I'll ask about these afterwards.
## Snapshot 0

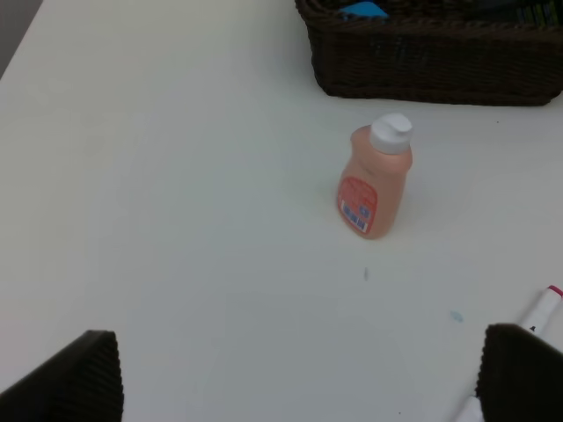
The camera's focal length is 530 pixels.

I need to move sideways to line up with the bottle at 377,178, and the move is 6.2 cm to the right.
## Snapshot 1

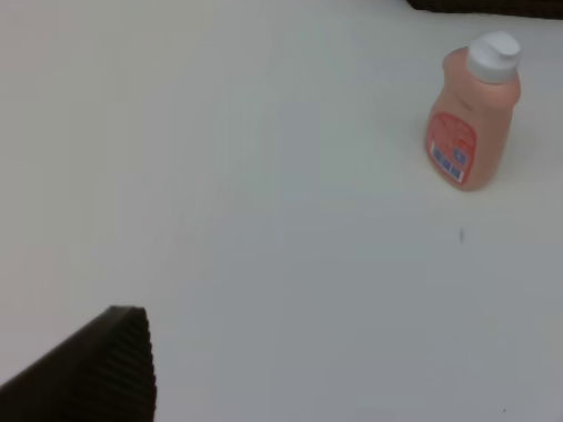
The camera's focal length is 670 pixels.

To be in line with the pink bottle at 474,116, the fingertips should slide 5.9 cm to the right.
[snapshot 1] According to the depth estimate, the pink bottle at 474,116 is 36.4 cm from the camera.
